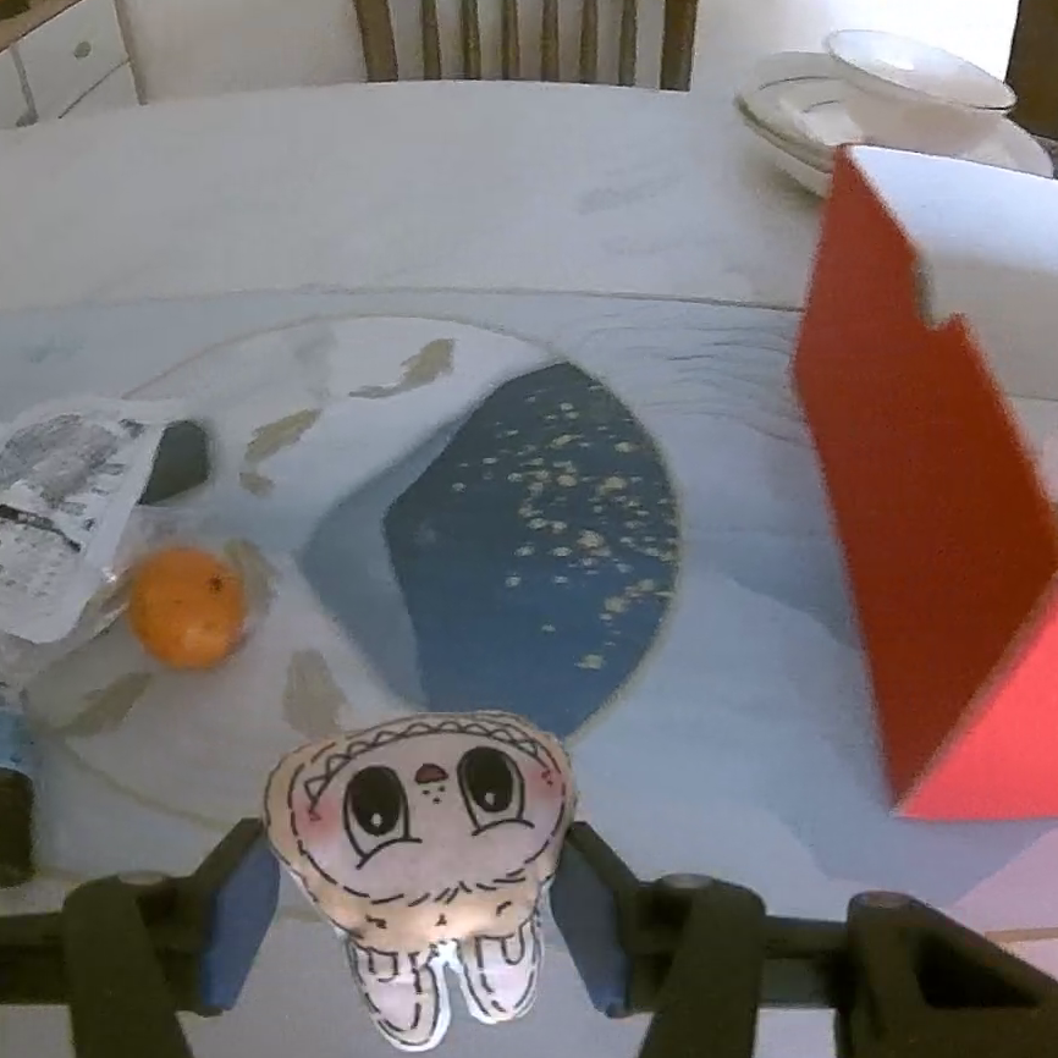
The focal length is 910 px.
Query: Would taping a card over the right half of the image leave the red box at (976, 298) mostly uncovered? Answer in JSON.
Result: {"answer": "no"}
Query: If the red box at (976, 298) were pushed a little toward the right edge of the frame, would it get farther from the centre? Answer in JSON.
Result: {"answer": "yes"}
